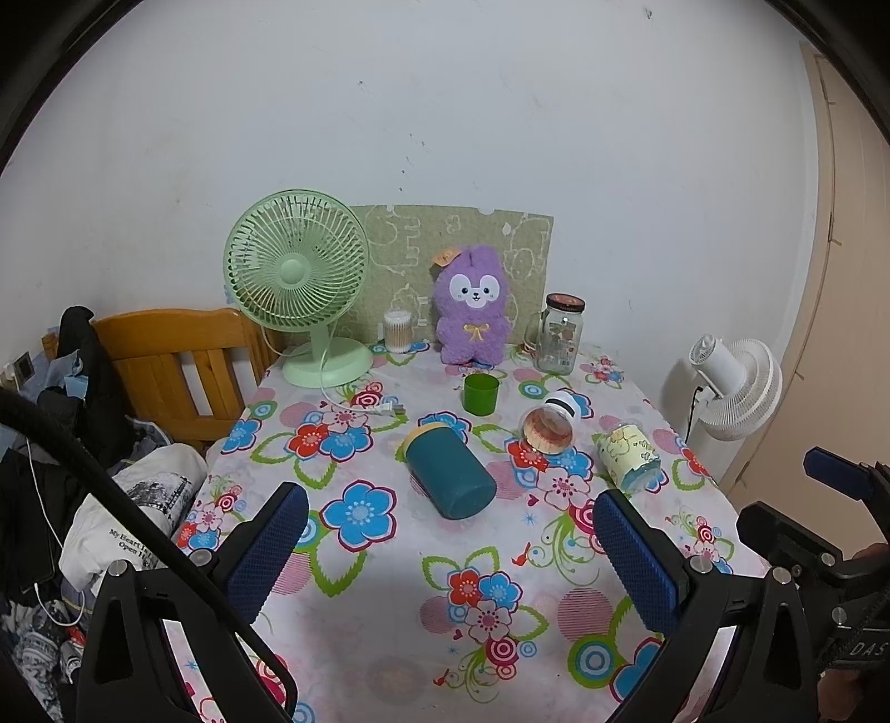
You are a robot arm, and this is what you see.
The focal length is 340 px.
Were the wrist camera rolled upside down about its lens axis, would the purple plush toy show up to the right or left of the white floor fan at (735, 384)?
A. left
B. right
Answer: B
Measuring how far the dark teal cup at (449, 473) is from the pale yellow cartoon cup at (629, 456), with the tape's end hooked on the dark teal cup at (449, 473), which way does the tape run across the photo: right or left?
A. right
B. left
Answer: A
